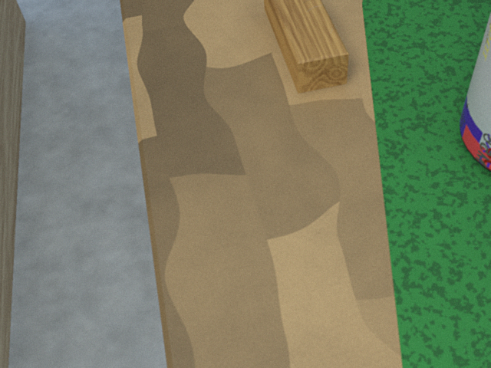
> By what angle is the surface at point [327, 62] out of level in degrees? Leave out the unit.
89
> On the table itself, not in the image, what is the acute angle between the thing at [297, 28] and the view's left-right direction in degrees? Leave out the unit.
78
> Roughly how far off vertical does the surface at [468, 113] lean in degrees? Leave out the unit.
0
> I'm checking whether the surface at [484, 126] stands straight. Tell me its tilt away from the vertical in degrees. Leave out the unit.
0
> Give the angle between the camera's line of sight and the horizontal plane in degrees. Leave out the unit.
51
